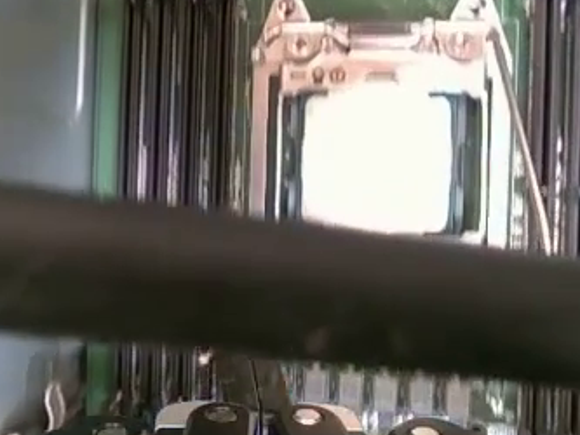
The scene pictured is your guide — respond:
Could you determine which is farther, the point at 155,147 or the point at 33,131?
the point at 155,147

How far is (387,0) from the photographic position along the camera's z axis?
0.687 feet

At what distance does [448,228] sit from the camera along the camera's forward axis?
207mm

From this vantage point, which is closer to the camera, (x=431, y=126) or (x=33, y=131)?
(x=33, y=131)

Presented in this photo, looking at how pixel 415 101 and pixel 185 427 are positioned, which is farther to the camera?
pixel 415 101

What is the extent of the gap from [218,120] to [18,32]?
0.222 feet

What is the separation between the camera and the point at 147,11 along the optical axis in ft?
0.697

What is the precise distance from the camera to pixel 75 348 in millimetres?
224

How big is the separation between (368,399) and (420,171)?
69mm

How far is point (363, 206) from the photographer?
208 mm

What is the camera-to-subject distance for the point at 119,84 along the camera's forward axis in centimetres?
21.5

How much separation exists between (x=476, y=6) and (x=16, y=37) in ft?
0.434

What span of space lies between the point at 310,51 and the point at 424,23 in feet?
0.111

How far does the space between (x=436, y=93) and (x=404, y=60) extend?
1.3cm

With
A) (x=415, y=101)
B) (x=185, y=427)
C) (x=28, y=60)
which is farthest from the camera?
(x=415, y=101)

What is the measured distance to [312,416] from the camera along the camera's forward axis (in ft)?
0.520

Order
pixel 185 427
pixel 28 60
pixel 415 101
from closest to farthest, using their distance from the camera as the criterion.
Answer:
1. pixel 185 427
2. pixel 28 60
3. pixel 415 101

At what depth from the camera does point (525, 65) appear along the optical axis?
8.15 inches

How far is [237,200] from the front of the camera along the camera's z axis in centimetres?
21.6

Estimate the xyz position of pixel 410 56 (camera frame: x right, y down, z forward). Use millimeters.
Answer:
(35, -47, 204)

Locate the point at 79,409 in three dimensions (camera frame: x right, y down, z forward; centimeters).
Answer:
(-6.8, 6.2, 21.9)

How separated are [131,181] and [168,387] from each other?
6.7 cm

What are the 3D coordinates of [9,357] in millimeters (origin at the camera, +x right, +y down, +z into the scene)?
(-77, 39, 183)
